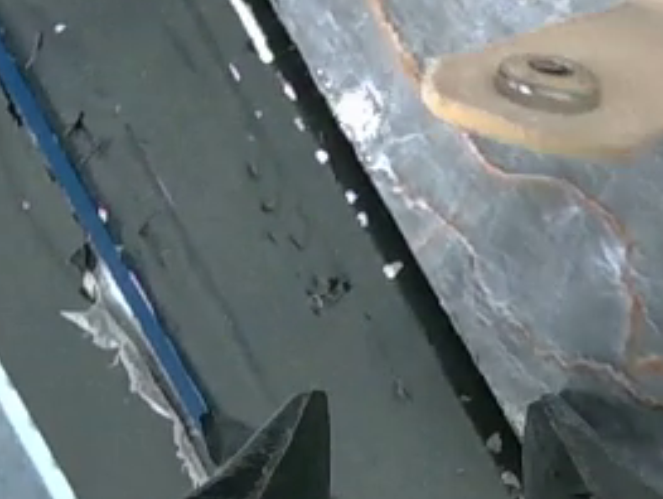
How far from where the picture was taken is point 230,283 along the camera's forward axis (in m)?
0.184

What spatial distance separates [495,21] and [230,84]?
5.3 cm

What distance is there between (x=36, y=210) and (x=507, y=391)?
4.31 inches

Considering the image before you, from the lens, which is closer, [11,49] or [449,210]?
[449,210]

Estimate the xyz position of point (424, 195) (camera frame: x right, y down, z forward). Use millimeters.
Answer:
(15, -8, 153)

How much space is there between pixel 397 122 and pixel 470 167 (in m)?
0.014

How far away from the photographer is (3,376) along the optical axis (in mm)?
238

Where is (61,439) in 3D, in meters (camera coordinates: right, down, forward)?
(-0.061, 0.043, 0.230)

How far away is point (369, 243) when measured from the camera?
0.161 metres

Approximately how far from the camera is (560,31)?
11.8 cm

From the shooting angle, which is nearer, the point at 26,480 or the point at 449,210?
the point at 449,210

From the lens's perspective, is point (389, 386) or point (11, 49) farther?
point (11, 49)

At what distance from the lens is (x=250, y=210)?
17.6 centimetres

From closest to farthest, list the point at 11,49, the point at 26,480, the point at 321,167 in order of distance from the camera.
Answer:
the point at 321,167
the point at 11,49
the point at 26,480

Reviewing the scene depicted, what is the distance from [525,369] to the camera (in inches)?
5.87

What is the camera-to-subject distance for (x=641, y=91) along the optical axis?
0.102 meters

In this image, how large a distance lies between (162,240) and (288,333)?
1.30 inches

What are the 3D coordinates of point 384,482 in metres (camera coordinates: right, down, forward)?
(0.010, 0.041, 0.173)

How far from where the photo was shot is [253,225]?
177 mm

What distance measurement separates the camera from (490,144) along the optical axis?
5.62 inches

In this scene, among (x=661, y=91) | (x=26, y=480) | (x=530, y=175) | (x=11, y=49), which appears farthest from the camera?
(x=26, y=480)

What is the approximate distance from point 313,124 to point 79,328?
3.05 inches

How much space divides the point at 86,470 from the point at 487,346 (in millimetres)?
113
